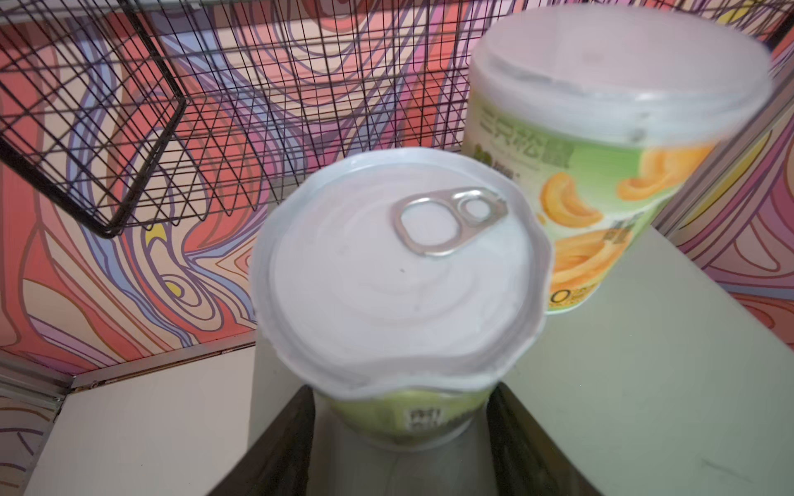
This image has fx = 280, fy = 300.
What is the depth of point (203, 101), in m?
0.270
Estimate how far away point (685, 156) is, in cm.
6.9
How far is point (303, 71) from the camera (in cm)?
27.6
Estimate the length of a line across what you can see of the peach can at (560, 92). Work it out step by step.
True span ≈ 7.2 cm
Opposite edges: (490, 28), (672, 195)
Apparent span = sqrt((672 - 490)^2 + (195 - 28)^2) = 247 px
